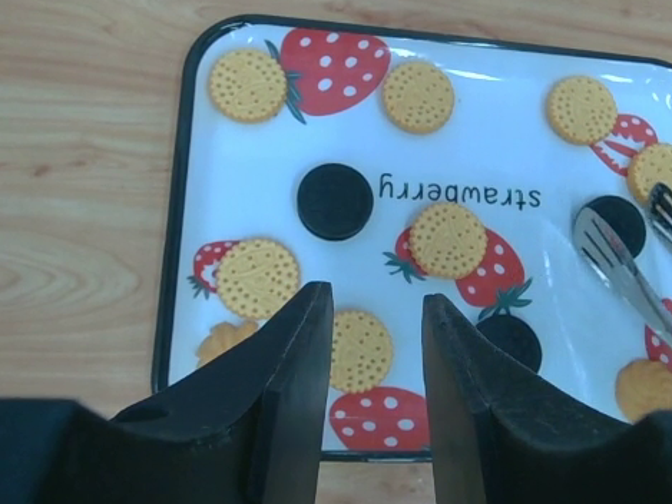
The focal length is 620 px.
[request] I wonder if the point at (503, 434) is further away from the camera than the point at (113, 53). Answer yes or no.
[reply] no
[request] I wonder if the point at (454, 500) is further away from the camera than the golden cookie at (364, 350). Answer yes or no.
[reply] no
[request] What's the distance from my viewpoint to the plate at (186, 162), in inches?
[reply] 14.9 inches
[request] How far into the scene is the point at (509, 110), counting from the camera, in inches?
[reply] 16.0 inches
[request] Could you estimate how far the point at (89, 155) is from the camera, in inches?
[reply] 14.9 inches
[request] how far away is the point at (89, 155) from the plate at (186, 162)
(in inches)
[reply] 2.3 inches
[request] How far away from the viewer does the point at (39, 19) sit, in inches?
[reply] 15.3 inches
